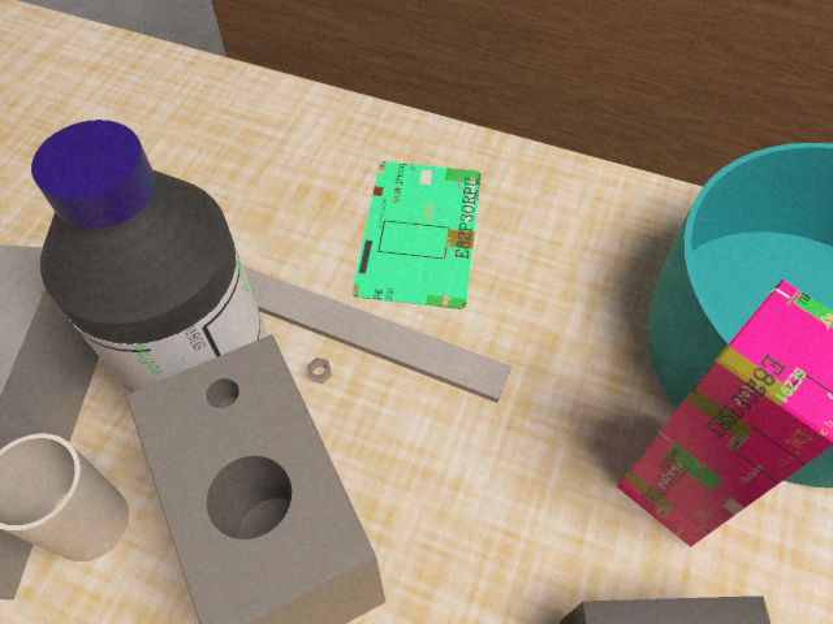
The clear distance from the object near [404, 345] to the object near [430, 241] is 0.3 inches.
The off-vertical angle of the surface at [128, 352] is 0 deg.
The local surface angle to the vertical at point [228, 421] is 90 deg.
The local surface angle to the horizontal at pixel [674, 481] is 90 deg.
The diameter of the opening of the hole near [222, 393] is 0.4 inches.
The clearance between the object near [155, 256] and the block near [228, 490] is 0.4 inches.
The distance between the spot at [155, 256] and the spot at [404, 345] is 5.0 inches.
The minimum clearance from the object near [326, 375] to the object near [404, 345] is 0.5 inches.
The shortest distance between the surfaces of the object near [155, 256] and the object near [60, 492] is 1.1 inches.
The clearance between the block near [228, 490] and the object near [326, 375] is 0.7 inches.
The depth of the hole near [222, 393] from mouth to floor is 0.6 inches.
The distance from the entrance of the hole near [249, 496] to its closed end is 1.7 inches.
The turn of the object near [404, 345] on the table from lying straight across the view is 23 deg.
